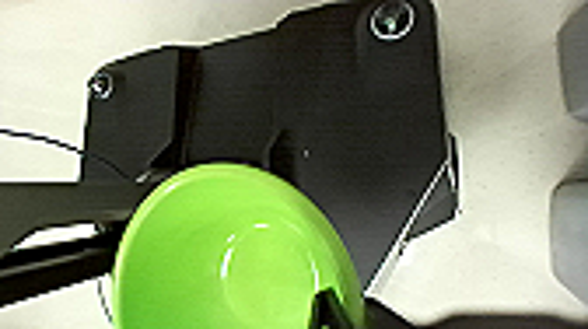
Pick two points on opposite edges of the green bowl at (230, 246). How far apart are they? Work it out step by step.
True size ≈ 10.6 cm
Opposite edges: (120, 246), (344, 246)
Apparent size = 344 - 120 = 224 px
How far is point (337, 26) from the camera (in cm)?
44.9
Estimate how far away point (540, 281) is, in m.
0.581
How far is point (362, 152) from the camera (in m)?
0.412
